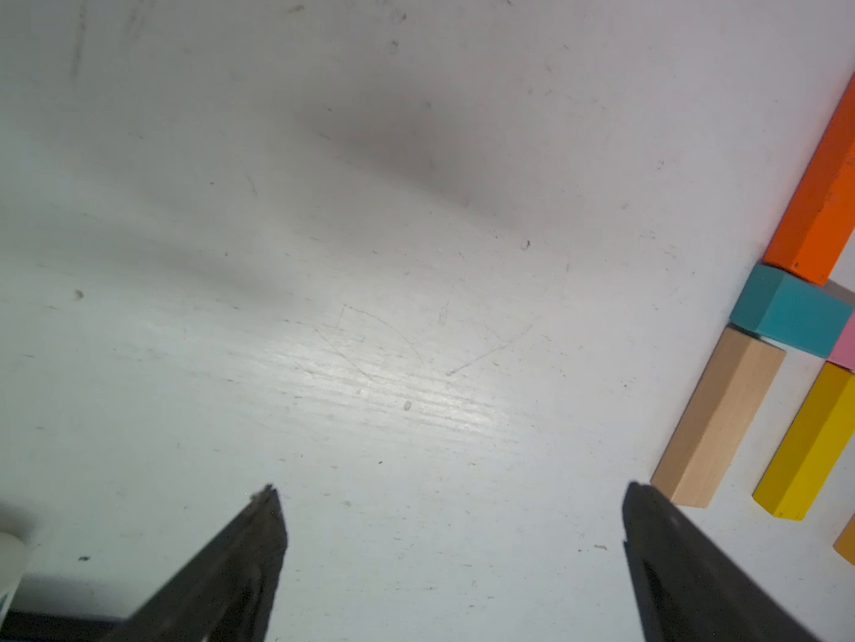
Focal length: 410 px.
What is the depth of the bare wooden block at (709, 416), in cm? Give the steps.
Physical size ≈ 3.3 cm
Edges: (687, 406), (745, 434)
Size in the image = sqrt((745 - 687)^2 + (434 - 406)^2) = 64 px
Distance = focal length * physical size / size in the image = 410 * 3.3 / 64 = 21.1 cm
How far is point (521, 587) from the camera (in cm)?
21.0
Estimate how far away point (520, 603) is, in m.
0.213
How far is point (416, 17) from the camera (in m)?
0.127
